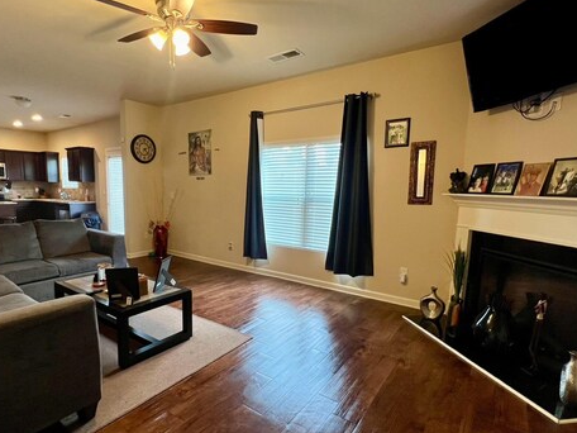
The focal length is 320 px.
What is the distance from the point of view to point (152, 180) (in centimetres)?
540

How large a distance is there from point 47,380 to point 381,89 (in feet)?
12.4

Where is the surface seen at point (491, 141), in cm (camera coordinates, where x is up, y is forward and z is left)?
(63, 307, -169)

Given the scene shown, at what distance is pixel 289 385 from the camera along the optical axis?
2.08m

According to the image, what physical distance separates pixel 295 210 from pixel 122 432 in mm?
3214

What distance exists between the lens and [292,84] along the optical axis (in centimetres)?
426

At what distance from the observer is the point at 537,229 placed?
259 centimetres

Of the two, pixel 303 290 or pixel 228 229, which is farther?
pixel 228 229

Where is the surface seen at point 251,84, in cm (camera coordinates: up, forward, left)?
(180, 449, 56)

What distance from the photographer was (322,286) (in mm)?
4163

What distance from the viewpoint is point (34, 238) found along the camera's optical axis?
3.15 metres

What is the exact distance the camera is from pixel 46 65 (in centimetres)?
346

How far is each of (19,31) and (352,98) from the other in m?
3.27

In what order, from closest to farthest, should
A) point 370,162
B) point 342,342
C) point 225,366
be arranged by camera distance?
point 225,366 → point 342,342 → point 370,162

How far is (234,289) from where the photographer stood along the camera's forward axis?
3.92 meters

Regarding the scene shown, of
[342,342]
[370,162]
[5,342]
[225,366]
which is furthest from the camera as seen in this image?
[370,162]

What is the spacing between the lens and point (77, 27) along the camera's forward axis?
269 centimetres

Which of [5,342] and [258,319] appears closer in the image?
[5,342]

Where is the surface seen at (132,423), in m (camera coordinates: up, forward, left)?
(-1.13, 1.60, 0.86)

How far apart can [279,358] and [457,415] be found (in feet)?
3.70

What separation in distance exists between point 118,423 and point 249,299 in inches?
81.6

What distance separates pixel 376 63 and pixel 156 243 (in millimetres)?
4101

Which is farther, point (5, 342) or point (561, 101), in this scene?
point (561, 101)
